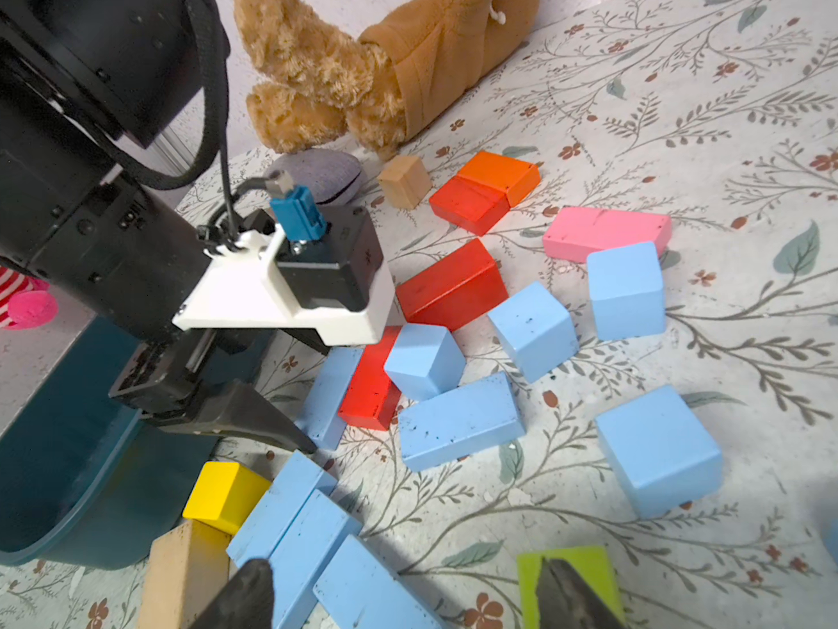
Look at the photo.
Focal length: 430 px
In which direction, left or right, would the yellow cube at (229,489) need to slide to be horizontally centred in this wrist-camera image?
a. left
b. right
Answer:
b. right
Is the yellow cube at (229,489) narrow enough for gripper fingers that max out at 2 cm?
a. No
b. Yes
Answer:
a. No
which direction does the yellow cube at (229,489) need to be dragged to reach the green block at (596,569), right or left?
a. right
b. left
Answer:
a. right
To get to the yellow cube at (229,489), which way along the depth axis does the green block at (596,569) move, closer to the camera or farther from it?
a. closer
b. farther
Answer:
b. farther
